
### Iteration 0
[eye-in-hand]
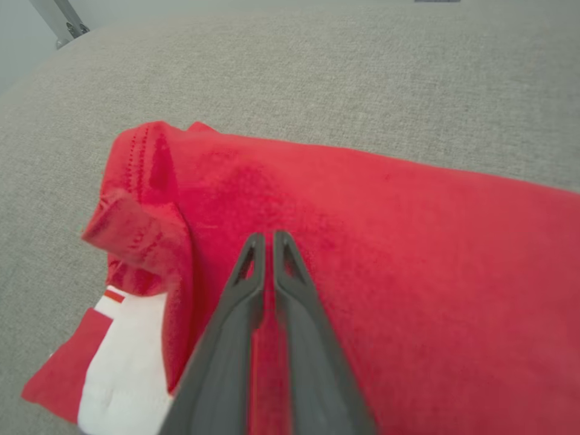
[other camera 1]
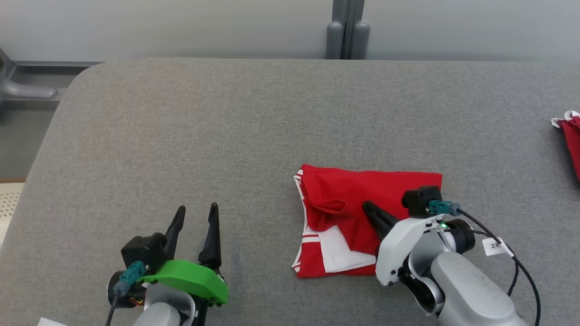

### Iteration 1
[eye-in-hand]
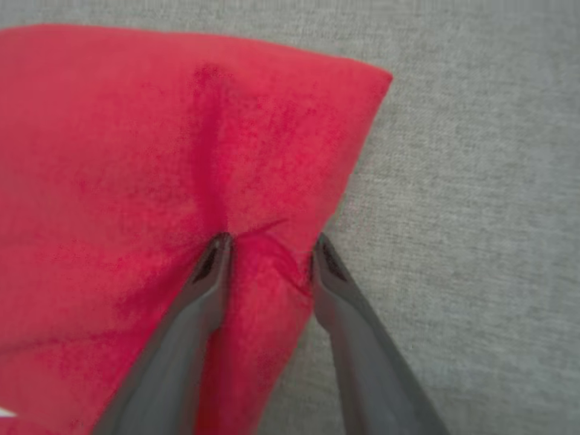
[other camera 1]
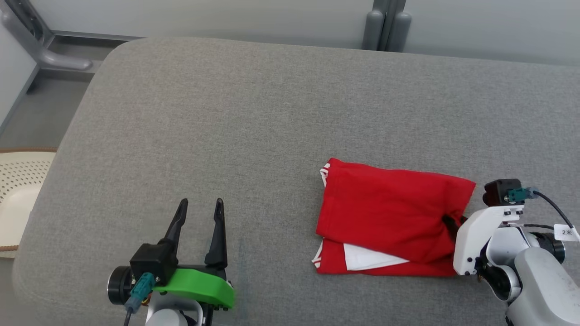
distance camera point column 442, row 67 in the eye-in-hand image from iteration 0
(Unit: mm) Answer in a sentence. It's 209 mm away.
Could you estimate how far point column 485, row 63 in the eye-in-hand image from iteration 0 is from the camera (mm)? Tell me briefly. Around 205 mm.
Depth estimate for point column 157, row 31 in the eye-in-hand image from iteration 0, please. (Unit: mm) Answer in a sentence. I'd say 350 mm.
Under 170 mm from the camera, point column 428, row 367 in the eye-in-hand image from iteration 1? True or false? True
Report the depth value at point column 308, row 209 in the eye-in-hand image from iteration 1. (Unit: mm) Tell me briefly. 101 mm.
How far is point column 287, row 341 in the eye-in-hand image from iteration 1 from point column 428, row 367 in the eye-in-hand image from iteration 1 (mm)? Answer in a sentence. They're about 42 mm apart.
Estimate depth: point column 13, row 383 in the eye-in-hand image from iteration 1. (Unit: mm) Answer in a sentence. I'd say 95 mm.
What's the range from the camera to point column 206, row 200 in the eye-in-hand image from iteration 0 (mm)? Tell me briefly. Depth: 120 mm.
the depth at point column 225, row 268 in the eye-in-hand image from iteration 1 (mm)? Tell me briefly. Approximately 88 mm.
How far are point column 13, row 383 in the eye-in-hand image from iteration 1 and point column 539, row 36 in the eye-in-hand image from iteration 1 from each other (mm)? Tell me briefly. About 227 mm apart.
